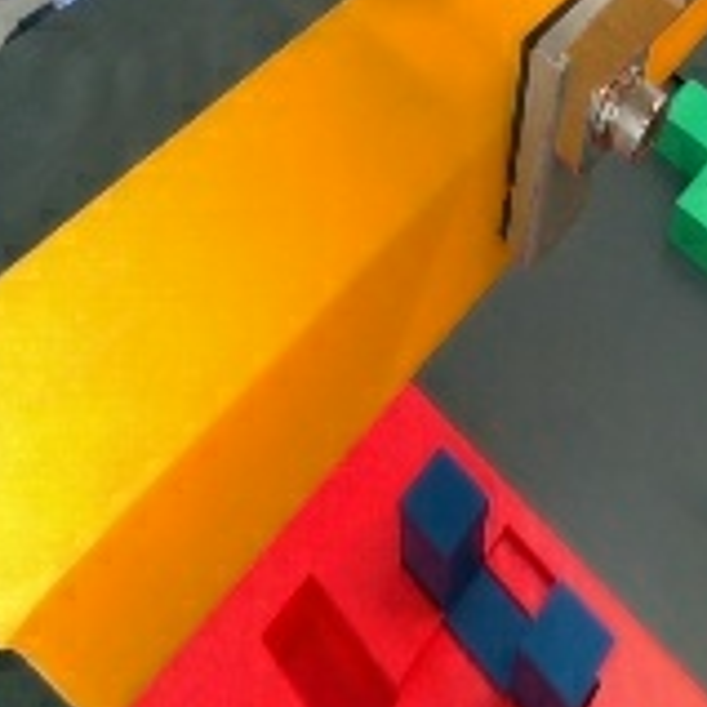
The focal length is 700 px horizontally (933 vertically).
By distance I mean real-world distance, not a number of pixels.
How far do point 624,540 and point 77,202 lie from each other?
1.186 feet

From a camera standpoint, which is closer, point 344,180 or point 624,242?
point 344,180

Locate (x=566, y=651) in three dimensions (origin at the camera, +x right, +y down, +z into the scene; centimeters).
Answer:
(8.9, 9.3, 28.8)

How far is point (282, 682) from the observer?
0.35m

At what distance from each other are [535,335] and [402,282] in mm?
374

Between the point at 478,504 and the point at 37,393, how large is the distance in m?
0.24

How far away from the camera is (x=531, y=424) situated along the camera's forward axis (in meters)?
0.46

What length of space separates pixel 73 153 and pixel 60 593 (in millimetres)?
365

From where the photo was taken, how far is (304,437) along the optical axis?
12.8 centimetres

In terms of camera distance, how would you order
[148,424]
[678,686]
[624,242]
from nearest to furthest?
1. [148,424]
2. [678,686]
3. [624,242]

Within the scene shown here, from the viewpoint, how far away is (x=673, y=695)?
0.33m

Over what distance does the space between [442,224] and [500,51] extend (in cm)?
3.1

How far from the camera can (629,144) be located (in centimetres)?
11.4

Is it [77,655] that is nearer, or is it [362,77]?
[77,655]

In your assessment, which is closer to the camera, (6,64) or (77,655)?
(77,655)

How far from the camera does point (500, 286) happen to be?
503mm

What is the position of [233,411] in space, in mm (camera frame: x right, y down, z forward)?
(-18, 6, 108)

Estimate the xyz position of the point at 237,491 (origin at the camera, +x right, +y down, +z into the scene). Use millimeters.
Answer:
(-19, 17, 120)

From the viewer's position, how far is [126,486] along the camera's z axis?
0.10 metres

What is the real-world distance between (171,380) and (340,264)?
1.18 inches

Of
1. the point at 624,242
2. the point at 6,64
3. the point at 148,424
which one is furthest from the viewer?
the point at 624,242

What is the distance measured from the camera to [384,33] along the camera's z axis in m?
0.14

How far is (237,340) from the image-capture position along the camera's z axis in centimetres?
11.1
